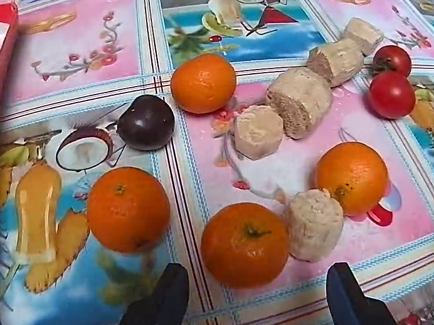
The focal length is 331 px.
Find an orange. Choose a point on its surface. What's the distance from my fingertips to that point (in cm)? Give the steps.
Where the fingertips would meet: at (256, 270), depth ~ 13.1 cm
Orange: at (245, 245), depth ~ 11.7 cm
Forward = object depth - fingertip depth = 11.7 - 13.1 = -1.4 cm
Right of the fingertips ~ -0.4 cm
Down from the fingertips ~ -1.3 cm
Straight-line distance = sqrt(forward**2 + right**2 + down**2) = sqrt((-1.4)**2 + (-0.4)**2 + (-1.3)**2) = 2.0 cm
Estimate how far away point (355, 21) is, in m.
0.229
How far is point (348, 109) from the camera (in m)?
0.204
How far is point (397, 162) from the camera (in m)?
0.189
